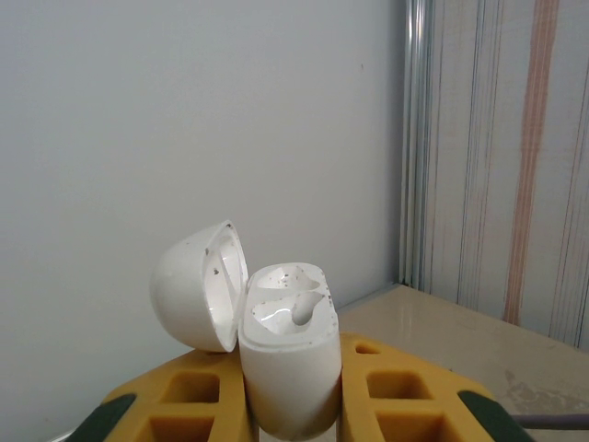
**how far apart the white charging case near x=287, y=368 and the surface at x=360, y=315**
Approximately 74.8 centimetres

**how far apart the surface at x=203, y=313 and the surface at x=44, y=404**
Approximately 66.6 centimetres

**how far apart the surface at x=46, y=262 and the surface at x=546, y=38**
Approximately 91.3 centimetres

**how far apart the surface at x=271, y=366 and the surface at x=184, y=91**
Approximately 60.3 centimetres

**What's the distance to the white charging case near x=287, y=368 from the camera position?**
Approximately 6.3 centimetres

